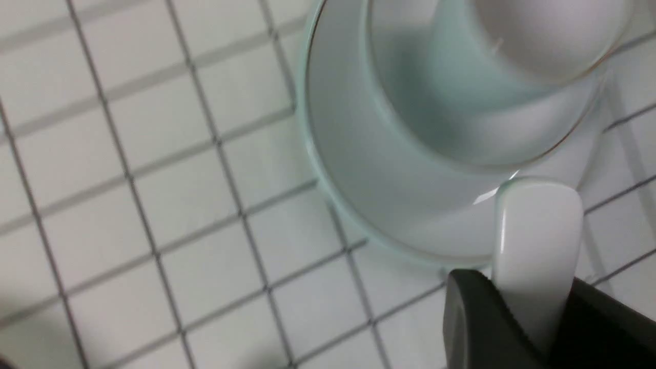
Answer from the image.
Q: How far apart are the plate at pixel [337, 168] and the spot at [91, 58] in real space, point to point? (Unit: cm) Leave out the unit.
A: 13.7
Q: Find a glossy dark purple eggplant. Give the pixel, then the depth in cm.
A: Can't see any glossy dark purple eggplant.
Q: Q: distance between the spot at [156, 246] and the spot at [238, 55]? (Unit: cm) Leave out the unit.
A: 10.9
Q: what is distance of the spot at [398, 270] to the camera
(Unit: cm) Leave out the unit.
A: 26.2
